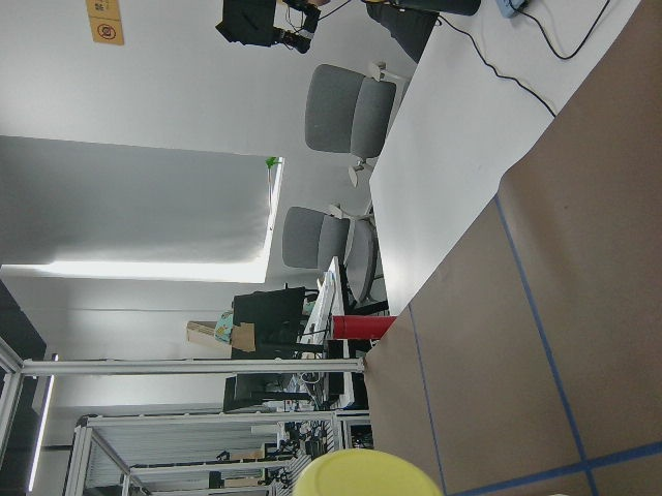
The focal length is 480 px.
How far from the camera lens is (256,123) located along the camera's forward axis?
307.2 cm

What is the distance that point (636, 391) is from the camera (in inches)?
19.29

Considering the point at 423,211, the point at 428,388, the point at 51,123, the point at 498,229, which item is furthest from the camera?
the point at 51,123

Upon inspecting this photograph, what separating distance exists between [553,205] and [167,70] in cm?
257.3

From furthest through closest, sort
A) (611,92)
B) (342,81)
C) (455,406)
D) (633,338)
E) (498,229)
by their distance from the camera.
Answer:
(342,81) → (455,406) → (498,229) → (611,92) → (633,338)

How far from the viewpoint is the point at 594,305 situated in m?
0.550

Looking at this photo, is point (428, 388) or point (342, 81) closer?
point (428, 388)

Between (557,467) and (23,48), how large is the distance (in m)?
2.996

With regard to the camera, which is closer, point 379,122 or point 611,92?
point 611,92

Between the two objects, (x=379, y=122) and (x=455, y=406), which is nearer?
(x=455, y=406)

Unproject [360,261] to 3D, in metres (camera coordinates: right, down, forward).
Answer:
(0.176, 0.097, 2.974)

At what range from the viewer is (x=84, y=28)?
8.015 feet

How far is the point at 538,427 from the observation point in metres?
0.638

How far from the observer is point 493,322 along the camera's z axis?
75.3 centimetres

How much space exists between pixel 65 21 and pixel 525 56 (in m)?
2.424

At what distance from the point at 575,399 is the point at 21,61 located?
9.960ft

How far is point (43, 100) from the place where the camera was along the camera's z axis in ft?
9.092

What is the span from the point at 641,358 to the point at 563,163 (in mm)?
253

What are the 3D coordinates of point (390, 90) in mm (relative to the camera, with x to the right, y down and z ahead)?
(284, -761, 2330)

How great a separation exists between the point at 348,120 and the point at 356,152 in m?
0.170

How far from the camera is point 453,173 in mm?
1126

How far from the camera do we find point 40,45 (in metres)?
2.499

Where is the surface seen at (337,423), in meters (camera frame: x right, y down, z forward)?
(0.022, 0.692, 1.871)
